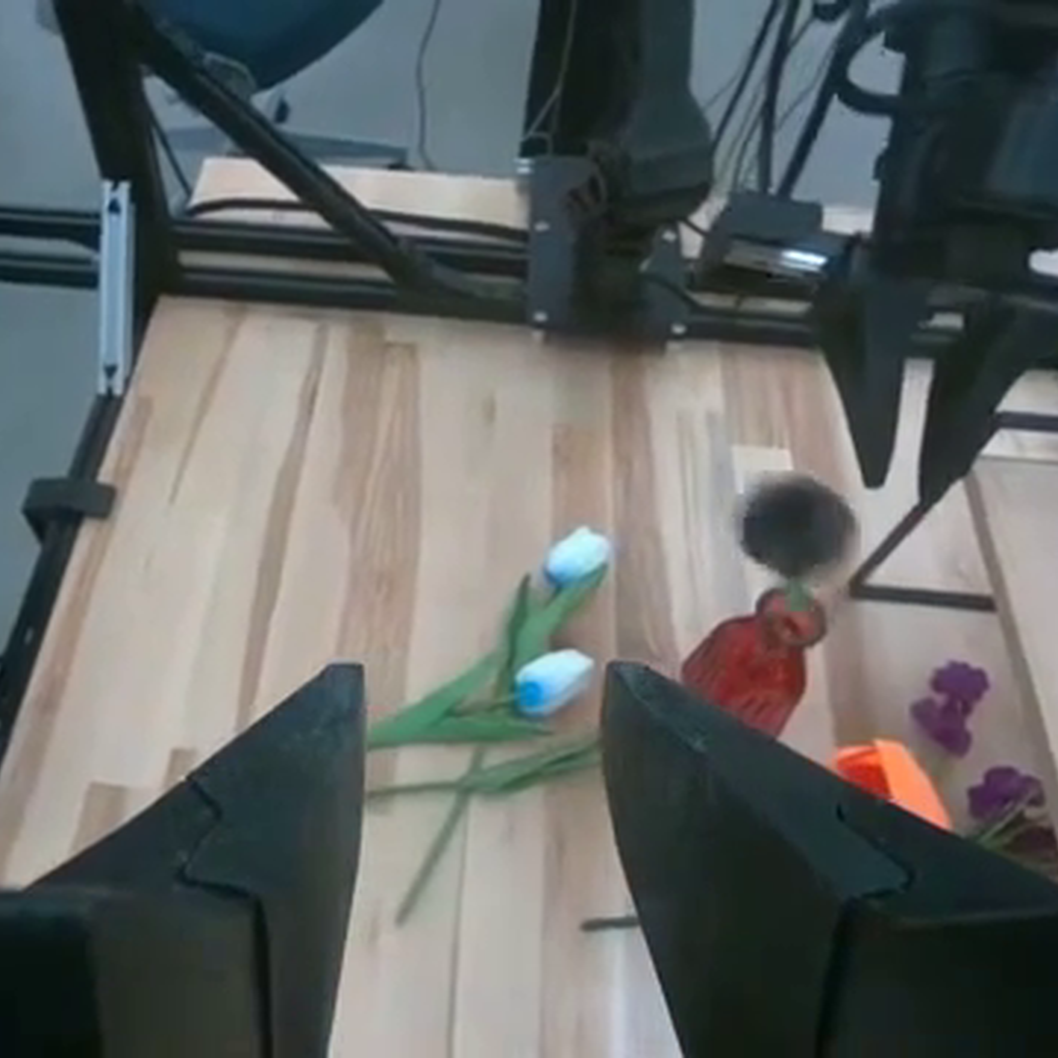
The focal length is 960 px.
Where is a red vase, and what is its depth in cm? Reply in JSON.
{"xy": [747, 671], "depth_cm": 52.7}
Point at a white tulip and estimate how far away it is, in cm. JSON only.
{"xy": [551, 680], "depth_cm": 55.7}
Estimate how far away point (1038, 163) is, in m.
0.329
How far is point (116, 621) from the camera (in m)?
0.610
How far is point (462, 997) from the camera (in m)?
0.493
